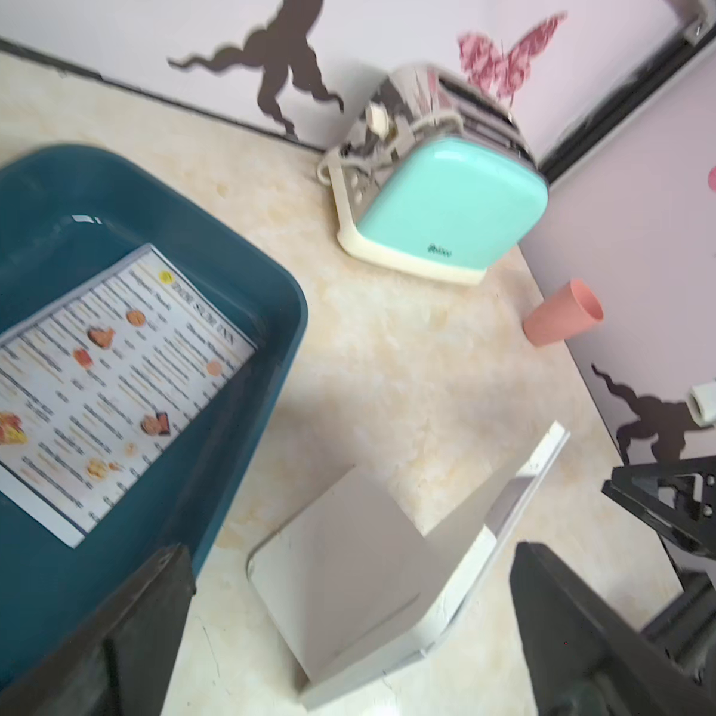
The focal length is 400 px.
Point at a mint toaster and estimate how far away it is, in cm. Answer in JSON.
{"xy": [437, 185], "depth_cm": 46.8}
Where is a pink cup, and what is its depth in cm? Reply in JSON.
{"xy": [568, 311], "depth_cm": 63.3}
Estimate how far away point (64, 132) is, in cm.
40.8
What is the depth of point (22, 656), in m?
0.23
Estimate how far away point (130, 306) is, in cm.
35.5
